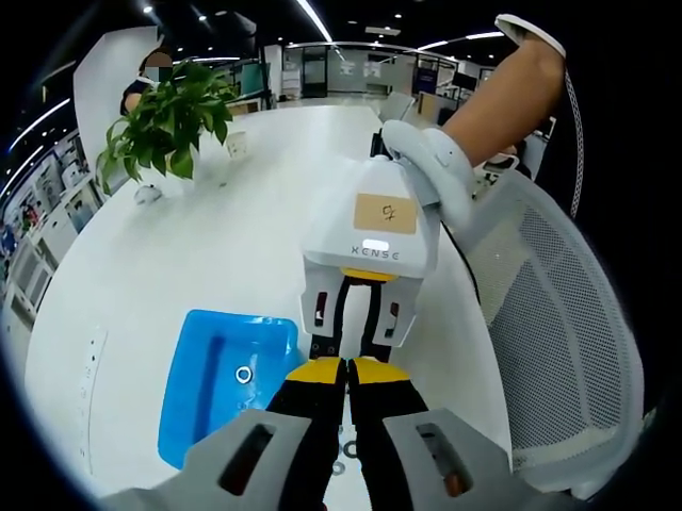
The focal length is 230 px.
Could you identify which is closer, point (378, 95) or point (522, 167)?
point (522, 167)

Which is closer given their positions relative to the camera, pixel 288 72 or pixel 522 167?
pixel 522 167

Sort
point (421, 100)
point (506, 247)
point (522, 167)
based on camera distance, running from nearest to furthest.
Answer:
point (506, 247) → point (522, 167) → point (421, 100)

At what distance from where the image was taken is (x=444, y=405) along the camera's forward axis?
0.177 m

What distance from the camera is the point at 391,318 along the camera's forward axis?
15.6cm

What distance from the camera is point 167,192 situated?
1.483 ft

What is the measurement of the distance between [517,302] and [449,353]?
0.139 metres

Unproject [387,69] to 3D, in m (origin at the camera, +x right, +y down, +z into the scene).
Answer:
(1.121, -4.931, 4.353)

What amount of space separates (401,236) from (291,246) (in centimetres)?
26.6

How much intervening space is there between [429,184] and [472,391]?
0.226m

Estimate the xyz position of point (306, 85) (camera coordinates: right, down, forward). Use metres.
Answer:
(-1.077, -4.745, 4.881)

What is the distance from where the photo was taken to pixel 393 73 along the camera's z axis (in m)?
4.415

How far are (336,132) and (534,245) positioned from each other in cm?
77.1

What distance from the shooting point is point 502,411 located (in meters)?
0.158

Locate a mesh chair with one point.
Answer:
(554, 352)

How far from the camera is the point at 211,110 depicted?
0.333m

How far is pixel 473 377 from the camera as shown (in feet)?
0.637

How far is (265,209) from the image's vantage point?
1.317ft
